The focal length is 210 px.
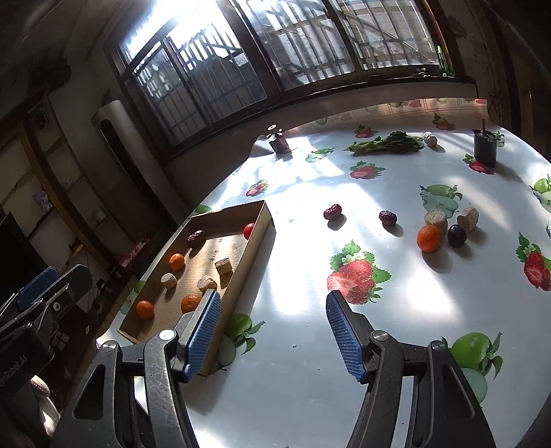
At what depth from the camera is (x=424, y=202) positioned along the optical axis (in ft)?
0.83

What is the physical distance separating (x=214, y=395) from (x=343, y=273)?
0.21 meters

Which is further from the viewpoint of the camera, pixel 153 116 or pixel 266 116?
pixel 153 116

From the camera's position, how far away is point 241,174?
2.114 feet

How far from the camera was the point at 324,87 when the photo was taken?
3.568 ft

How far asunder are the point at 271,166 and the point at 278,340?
1.720ft

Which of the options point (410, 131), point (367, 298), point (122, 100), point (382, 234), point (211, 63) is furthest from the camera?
point (122, 100)

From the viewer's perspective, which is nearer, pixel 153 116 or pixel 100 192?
pixel 100 192

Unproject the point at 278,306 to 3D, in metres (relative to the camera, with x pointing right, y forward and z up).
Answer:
(0.007, 0.242, -0.081)

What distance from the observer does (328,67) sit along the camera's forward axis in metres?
1.00

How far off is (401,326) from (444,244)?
0.12m

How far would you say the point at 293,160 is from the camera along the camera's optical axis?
0.58m

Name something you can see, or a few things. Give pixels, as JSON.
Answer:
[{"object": "near-black plum", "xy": [457, 235]}]

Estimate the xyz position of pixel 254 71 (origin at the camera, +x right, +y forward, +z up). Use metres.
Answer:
(-0.127, 1.165, 1.187)

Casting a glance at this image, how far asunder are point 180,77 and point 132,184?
3.555 feet

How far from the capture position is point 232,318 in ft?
0.83

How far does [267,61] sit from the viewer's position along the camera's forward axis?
1085 millimetres

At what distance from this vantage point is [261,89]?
52.16 inches
